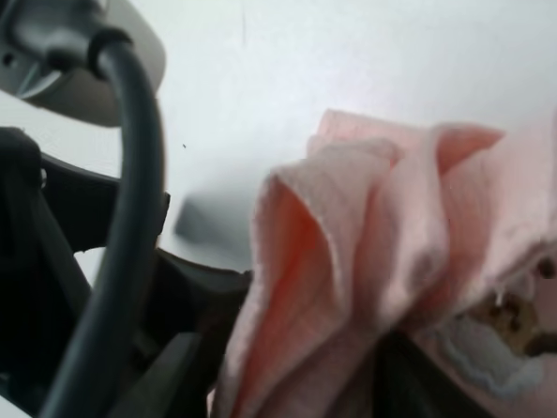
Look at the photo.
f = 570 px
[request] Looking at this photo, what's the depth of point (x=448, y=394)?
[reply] 9.1 cm
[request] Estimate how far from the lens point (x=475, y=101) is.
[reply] 17.6 cm
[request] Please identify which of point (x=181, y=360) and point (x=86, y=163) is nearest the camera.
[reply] point (x=181, y=360)
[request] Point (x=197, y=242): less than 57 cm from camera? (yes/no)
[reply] yes
